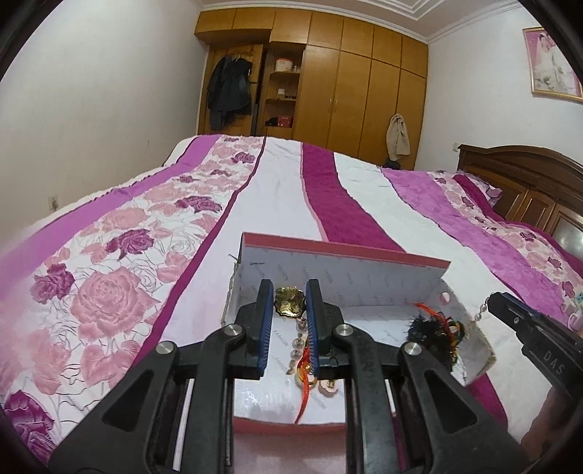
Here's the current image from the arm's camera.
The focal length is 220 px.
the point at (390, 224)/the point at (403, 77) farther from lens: The point at (403, 77)
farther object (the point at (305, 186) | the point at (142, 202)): The point at (305, 186)
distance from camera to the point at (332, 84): 209.7 cm
